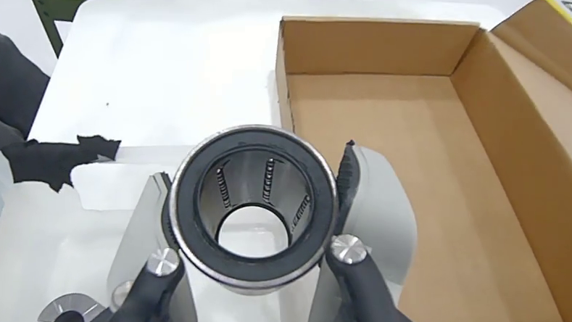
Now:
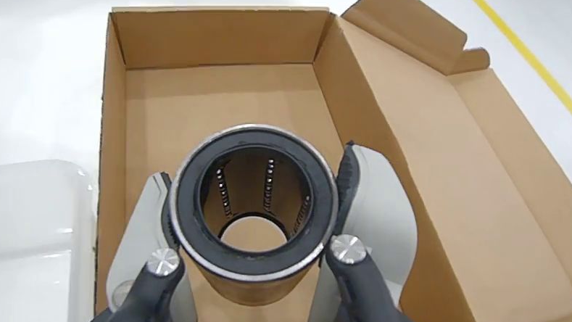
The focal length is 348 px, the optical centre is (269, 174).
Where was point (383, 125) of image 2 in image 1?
[546, 136]
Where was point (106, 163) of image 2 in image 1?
hidden
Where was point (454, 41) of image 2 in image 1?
out of view
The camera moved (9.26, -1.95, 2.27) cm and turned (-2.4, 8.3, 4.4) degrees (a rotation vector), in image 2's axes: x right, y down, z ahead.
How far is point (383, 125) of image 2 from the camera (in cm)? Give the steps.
Same point in image 1: (546, 136)
Lens distortion: too large to triangulate
Depth by eye ≈ 28.1 cm
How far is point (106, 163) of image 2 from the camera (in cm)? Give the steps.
Same point in image 1: hidden, so can't triangulate
Depth by eye ≈ 24.0 cm
